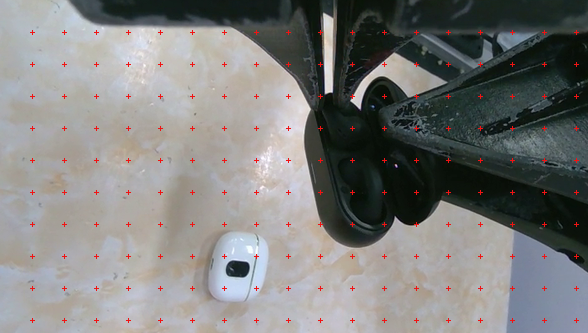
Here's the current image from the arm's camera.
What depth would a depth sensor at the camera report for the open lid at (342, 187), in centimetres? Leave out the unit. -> 12.9
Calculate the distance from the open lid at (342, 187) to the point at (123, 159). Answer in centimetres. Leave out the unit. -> 19.3
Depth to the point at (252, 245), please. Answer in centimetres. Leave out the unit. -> 28.9
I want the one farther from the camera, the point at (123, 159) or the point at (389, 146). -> point at (123, 159)
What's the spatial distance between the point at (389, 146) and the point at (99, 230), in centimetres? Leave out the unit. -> 21.6
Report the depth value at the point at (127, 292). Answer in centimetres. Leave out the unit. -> 26.5
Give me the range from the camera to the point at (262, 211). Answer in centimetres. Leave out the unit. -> 31.9
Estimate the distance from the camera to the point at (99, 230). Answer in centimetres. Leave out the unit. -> 25.6
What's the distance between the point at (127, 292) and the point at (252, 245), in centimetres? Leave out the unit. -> 9.3
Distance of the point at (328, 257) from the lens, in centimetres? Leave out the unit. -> 35.6
